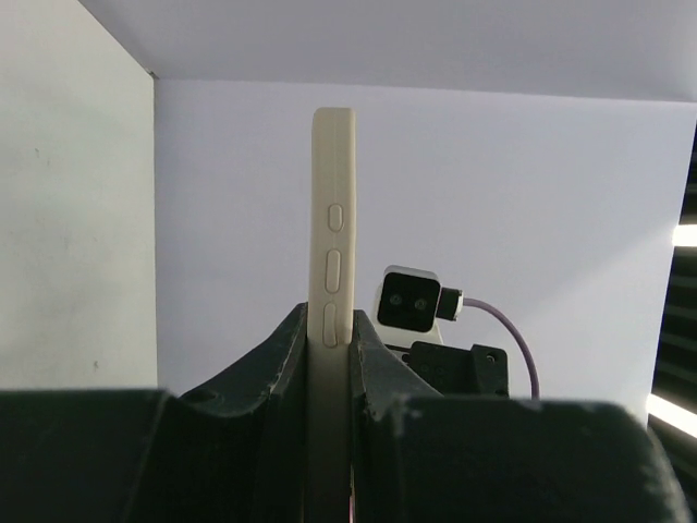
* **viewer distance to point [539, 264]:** 79 cm
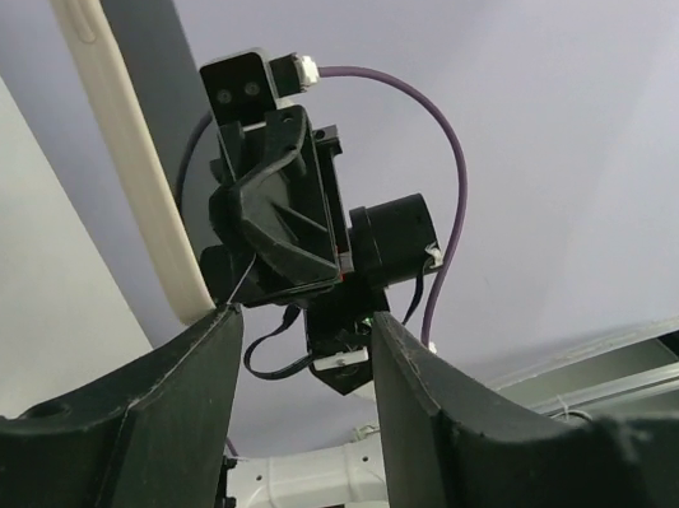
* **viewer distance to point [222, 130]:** 27 cm
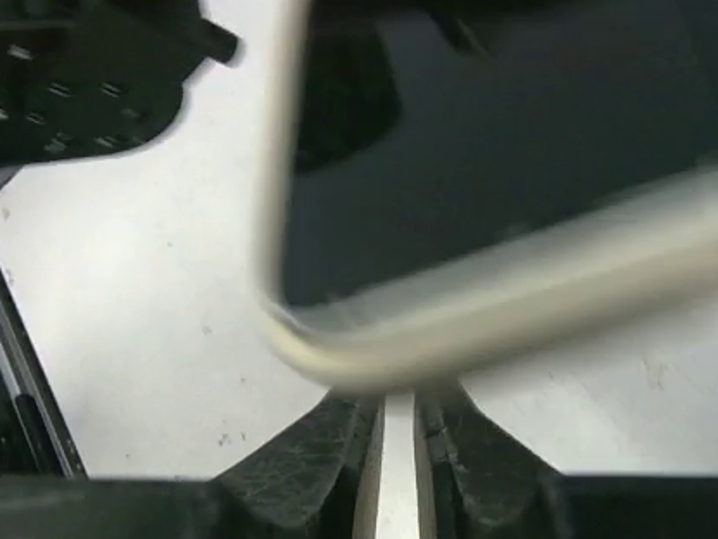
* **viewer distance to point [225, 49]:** 21 cm
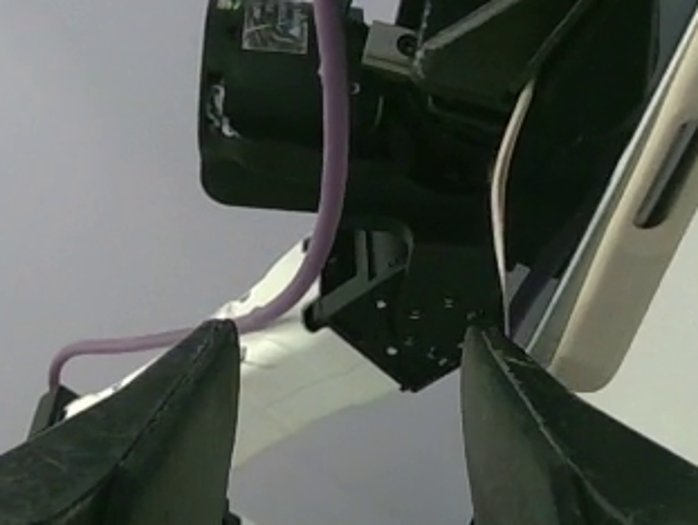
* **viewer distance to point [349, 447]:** 86 cm
